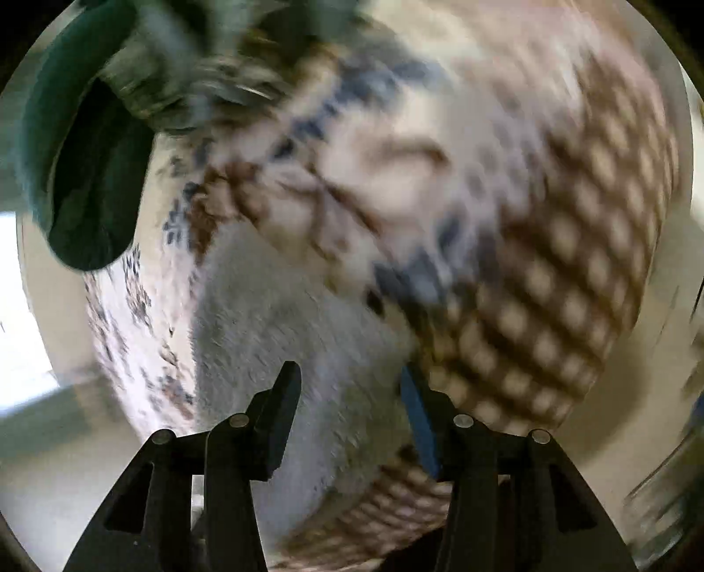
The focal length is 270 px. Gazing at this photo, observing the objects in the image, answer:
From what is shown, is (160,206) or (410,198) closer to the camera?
(410,198)

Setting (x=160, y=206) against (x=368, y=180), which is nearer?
(x=368, y=180)

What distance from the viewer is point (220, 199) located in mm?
257

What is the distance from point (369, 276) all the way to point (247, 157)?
0.579ft

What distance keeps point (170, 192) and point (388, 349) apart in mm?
385

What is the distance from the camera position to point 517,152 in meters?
0.129

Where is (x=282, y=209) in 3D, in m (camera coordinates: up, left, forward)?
(0.077, 0.061, 0.218)

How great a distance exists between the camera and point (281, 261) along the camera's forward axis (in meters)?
0.227

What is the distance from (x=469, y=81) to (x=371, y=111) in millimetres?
78

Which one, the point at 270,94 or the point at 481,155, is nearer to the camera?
the point at 481,155

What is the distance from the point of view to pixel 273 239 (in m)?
0.228

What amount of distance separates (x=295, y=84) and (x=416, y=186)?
0.161 metres

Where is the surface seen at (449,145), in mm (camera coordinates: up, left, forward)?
(100, -63, 148)

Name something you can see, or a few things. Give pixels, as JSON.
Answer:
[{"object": "pants", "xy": [282, 335]}, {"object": "blanket", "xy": [528, 220]}, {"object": "dark green garment", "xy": [84, 176]}]

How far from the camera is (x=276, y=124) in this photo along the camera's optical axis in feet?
0.684

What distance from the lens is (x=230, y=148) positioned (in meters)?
0.241

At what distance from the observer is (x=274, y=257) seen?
0.753 feet

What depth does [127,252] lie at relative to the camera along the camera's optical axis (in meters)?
0.459
